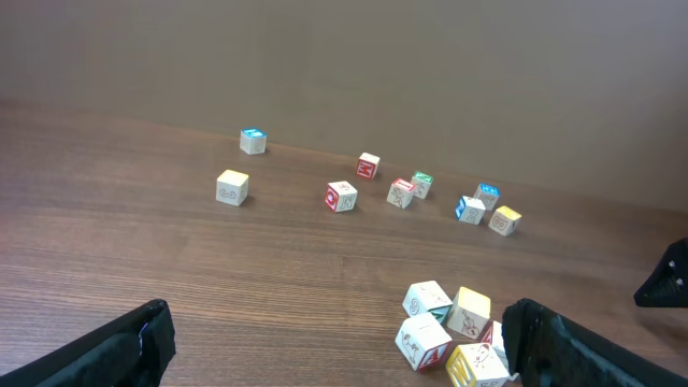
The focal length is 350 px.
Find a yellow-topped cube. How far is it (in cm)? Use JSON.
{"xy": [469, 315], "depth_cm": 31.8}
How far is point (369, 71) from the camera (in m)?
0.572
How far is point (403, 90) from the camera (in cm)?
59.2
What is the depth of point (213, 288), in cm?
31.0
